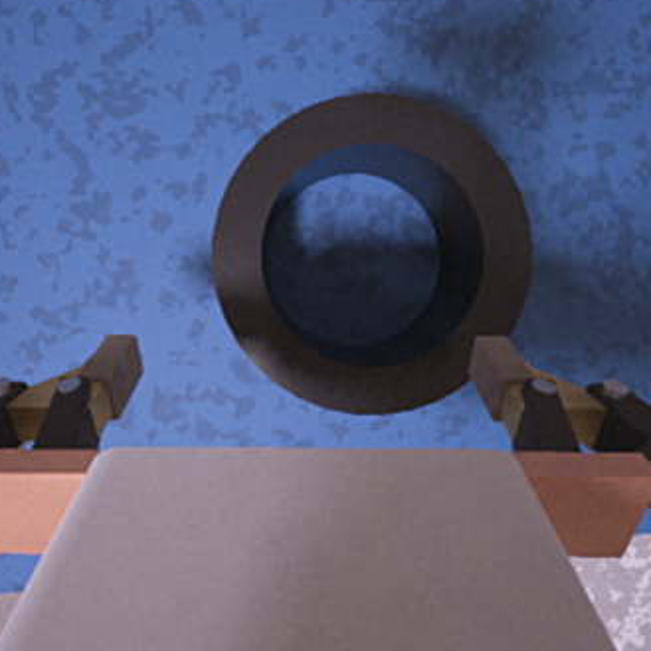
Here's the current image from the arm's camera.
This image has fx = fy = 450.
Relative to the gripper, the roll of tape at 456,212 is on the right.
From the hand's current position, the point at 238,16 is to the left.
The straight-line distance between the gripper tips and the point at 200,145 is 12.1 cm.
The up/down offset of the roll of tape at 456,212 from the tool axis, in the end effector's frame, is 1.9 cm up.
